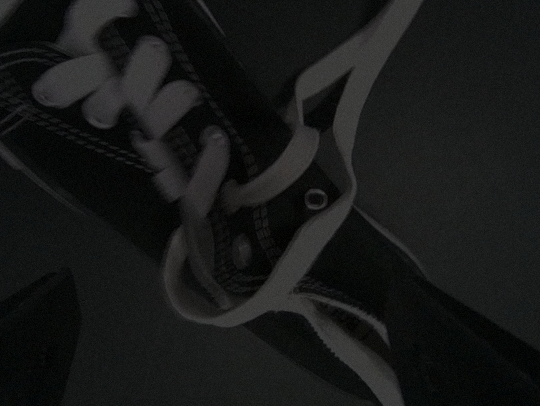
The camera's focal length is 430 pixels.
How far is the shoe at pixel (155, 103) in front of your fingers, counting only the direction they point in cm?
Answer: 4.8 cm.
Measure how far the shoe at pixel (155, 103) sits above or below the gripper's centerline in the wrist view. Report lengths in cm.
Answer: Up 2.9 cm.
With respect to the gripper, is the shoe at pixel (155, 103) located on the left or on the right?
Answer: Left.
